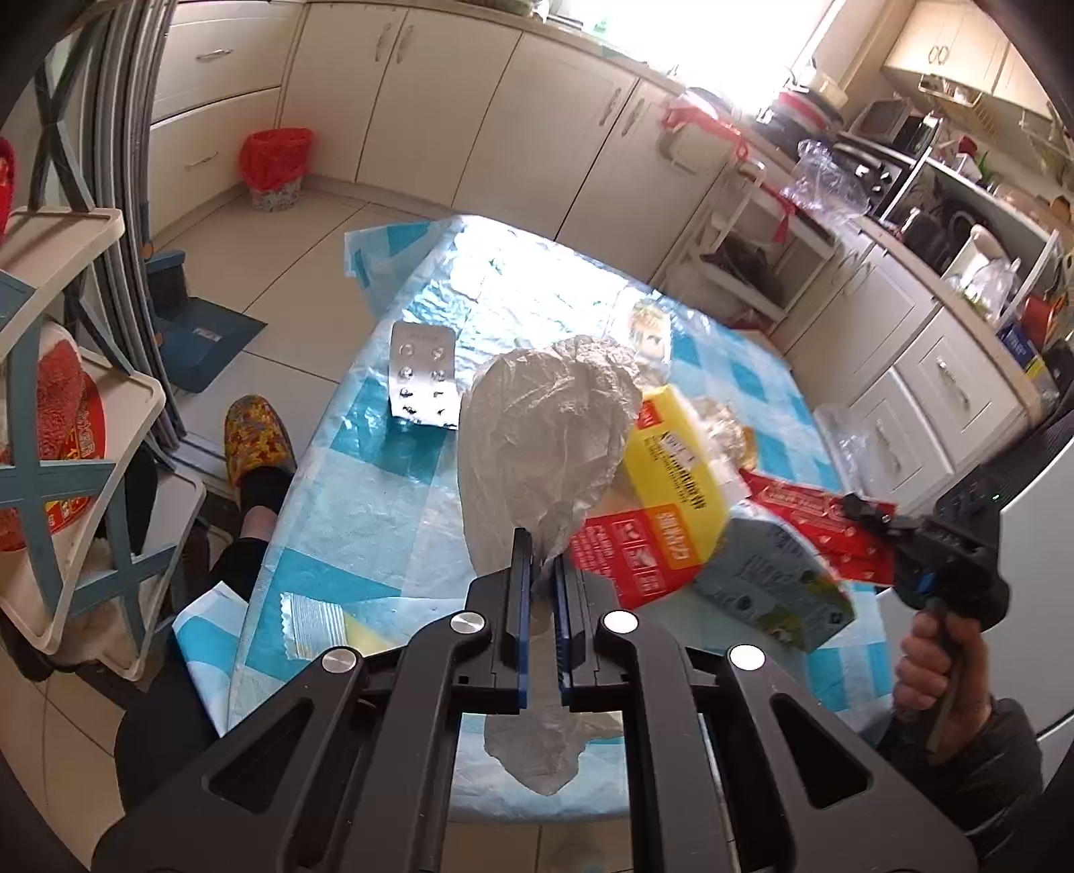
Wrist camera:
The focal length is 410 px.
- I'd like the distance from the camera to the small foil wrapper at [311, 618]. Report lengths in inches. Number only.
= 5.0
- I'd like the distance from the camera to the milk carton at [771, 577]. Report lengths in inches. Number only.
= 8.2
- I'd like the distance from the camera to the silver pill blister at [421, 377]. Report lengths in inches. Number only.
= 9.7
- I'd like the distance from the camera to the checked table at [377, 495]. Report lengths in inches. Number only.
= 7.4
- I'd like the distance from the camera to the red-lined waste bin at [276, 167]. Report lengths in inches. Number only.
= 34.5
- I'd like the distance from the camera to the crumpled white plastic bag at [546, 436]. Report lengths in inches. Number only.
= 4.1
